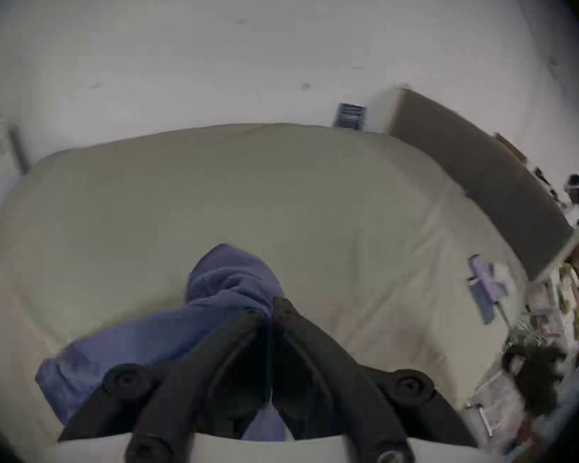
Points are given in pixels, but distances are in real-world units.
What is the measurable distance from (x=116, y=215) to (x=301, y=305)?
1.437 feet

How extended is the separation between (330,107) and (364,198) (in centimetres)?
67.6

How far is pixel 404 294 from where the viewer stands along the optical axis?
35.9 centimetres

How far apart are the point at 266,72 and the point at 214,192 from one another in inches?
25.60

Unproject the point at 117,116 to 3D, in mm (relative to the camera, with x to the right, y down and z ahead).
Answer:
(-750, -496, 569)

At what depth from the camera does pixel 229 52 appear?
0.58m

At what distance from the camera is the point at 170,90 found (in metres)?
0.60

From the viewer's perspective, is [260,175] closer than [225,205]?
No

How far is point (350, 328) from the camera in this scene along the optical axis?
0.30 meters

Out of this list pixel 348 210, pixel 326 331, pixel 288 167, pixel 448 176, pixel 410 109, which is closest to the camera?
pixel 326 331

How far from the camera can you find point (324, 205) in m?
0.48

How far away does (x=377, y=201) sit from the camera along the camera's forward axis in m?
0.54

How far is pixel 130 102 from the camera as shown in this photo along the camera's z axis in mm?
556

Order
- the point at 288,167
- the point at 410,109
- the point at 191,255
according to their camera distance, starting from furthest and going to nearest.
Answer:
the point at 410,109 > the point at 288,167 > the point at 191,255

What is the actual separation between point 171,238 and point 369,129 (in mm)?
1223

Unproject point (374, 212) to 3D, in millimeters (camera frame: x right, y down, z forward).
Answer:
(223, -47, 500)

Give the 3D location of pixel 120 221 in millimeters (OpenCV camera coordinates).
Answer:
(-365, -16, 337)

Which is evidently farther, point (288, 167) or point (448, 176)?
point (448, 176)

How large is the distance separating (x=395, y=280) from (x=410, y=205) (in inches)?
11.47

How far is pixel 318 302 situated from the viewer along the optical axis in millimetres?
321

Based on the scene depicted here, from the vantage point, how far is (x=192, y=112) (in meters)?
0.71

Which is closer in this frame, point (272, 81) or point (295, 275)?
point (295, 275)

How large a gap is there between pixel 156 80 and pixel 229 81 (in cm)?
31.8
